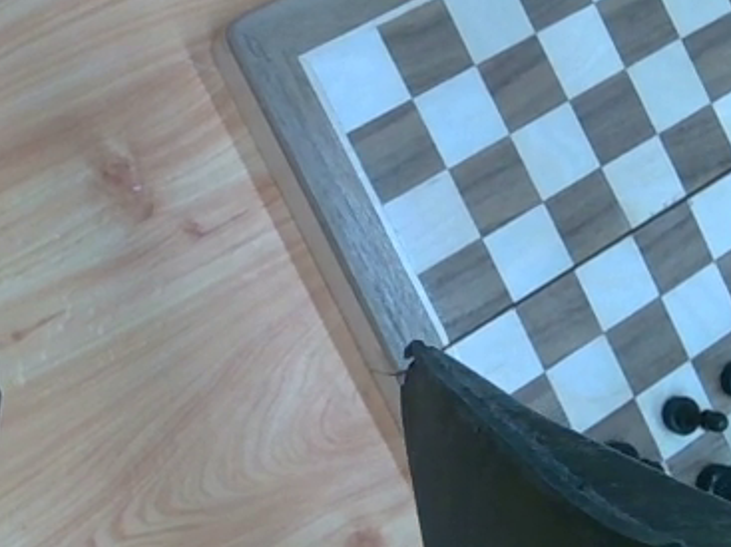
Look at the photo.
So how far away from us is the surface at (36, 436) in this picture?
29.8 centimetres

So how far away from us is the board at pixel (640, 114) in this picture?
37.4 centimetres

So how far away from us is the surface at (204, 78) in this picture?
32.5 centimetres

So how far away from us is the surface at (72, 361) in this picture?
30.3 centimetres

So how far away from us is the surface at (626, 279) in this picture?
36.9 centimetres

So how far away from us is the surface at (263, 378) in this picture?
33.3 centimetres

